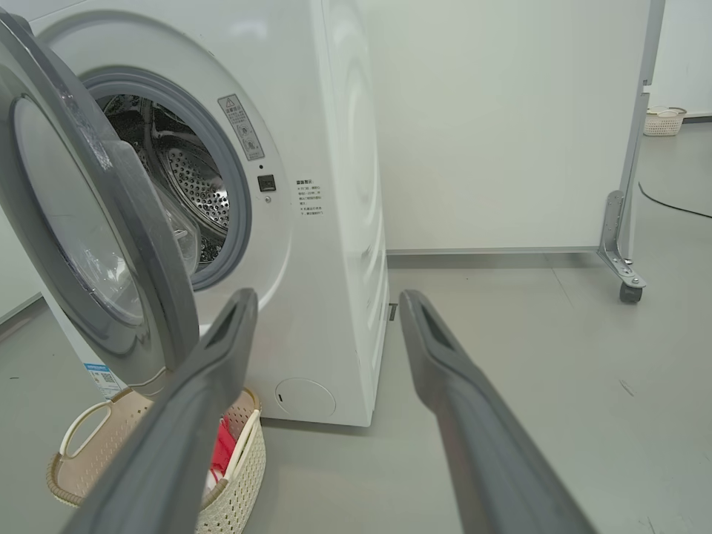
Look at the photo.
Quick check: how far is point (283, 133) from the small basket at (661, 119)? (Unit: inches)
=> ~112.2 inches
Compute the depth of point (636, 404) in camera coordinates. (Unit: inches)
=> ~25.0 inches
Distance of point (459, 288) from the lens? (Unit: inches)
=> ~41.6 inches
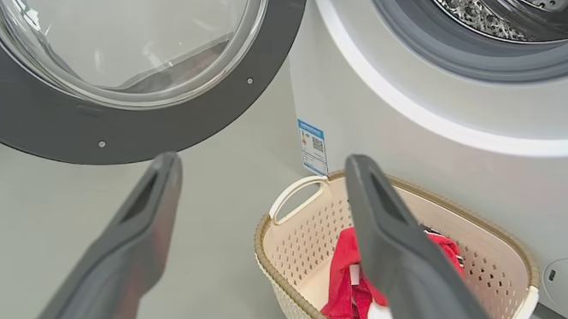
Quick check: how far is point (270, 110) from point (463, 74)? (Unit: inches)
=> ~24.6 inches
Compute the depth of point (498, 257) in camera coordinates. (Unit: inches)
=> ~19.8 inches
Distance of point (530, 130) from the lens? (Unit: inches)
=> ~18.2 inches
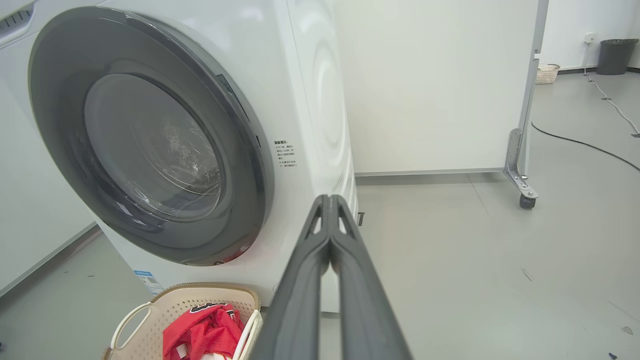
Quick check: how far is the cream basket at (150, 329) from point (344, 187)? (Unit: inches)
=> ~22.3 inches
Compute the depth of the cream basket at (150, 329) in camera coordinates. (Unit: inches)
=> ~21.6 inches
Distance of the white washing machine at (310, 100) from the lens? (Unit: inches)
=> ~15.3 inches
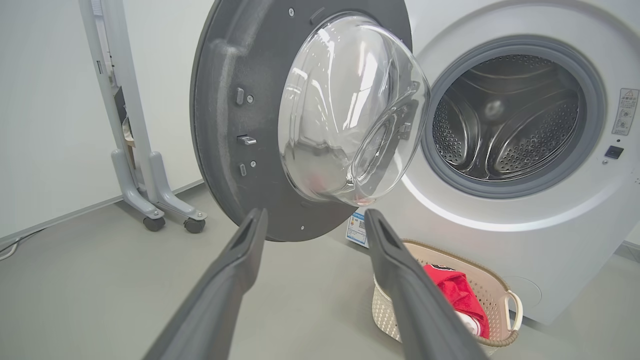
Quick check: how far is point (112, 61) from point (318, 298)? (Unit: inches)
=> ~34.3 inches
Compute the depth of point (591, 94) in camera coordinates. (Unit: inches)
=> ~15.3 inches
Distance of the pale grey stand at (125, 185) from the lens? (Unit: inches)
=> ~30.1 inches
